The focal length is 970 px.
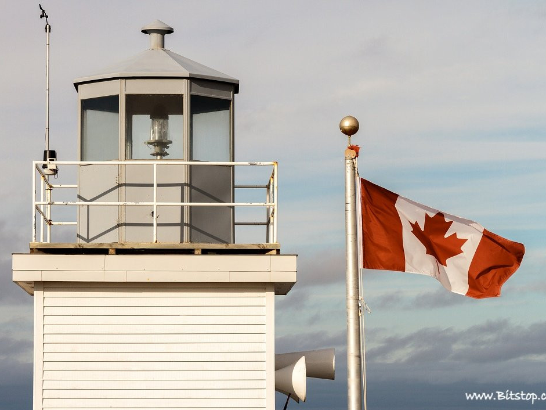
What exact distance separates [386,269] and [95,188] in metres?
5.60

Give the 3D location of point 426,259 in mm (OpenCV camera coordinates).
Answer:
(2464, 879, 15543)

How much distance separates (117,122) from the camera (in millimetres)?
17607

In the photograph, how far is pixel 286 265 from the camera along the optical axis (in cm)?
1601

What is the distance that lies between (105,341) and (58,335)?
778 mm

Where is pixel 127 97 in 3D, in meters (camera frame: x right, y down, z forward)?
(-2.63, -1.94, 17.61)

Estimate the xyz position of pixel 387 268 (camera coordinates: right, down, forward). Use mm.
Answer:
(1791, 995, 15195)

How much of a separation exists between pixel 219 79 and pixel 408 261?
5.15m

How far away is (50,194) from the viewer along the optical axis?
18.3 meters

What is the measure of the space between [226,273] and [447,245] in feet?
12.0

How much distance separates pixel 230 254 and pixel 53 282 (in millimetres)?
2978

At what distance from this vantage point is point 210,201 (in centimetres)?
1749

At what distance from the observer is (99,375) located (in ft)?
52.3

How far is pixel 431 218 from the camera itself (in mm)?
15527

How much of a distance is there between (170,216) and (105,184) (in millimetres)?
1357

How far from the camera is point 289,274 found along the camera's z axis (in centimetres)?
1599

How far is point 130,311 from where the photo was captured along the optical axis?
53.0ft

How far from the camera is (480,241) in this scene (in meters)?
15.7
